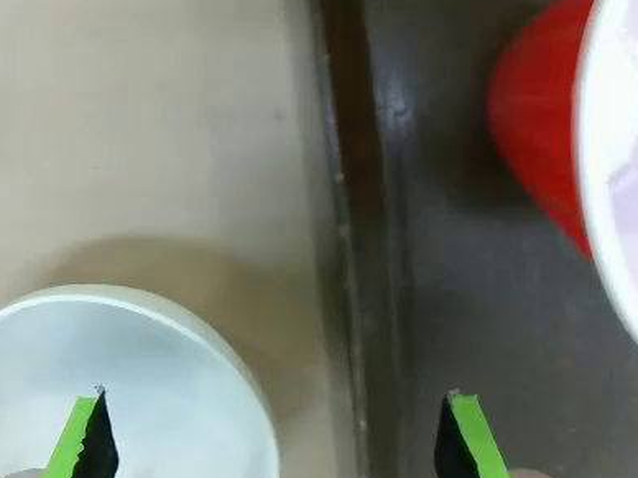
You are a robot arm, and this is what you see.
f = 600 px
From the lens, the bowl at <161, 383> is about twenty-two centimetres away.
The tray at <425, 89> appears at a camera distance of nineteen centimetres.
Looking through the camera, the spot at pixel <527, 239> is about twenty centimetres away.
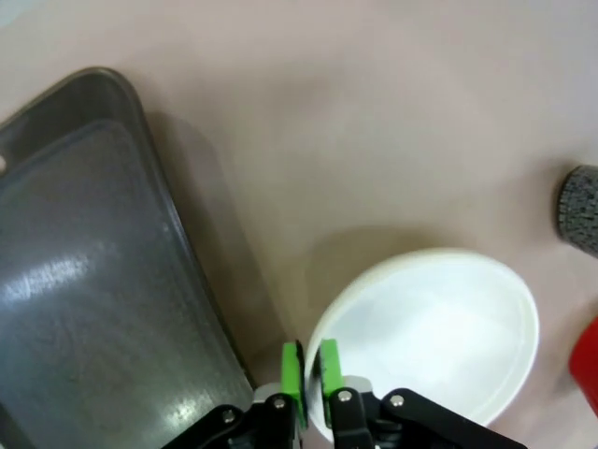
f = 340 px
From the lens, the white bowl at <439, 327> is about fifteen centimetres away.
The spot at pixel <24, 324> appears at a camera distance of seventeen centimetres.
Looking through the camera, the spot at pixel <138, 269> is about sixteen centimetres away.
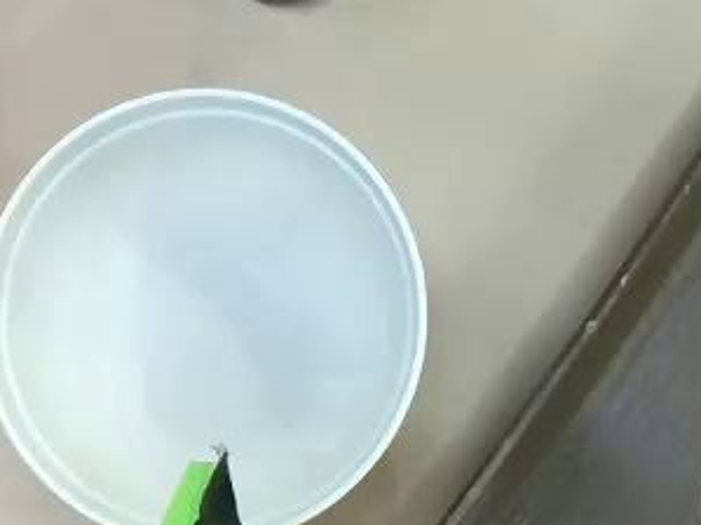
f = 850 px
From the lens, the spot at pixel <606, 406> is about twenty-four centimetres away.
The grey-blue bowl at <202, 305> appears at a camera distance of twenty-five centimetres.
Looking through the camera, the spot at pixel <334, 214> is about twenty-three centimetres away.
